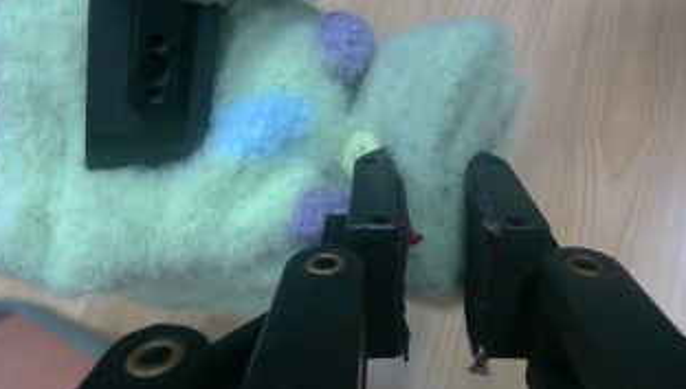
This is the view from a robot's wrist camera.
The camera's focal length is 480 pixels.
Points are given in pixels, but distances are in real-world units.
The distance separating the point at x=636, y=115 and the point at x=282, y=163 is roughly 20.3 centimeters.
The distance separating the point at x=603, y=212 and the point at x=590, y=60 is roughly 8.6 centimeters.
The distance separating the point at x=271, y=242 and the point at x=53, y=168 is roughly 5.6 centimeters.
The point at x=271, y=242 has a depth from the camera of 9.1 centimeters.
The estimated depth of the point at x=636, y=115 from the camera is 22.0 centimeters.
